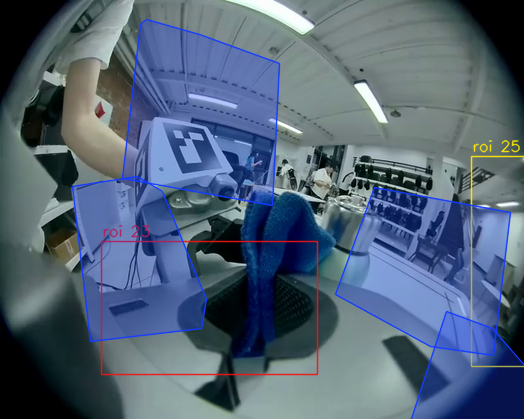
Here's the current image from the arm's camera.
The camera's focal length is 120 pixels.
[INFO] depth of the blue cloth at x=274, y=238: 0.08 meters
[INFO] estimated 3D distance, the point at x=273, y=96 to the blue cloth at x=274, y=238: 3.41 meters
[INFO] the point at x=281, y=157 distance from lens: 4.67 meters
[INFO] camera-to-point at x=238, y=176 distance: 1.18 meters
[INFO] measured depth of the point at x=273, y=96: 2.28 meters
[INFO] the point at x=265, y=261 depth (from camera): 0.08 meters
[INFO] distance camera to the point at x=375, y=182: 2.31 meters
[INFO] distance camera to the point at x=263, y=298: 0.08 meters
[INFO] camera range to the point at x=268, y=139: 4.68 meters
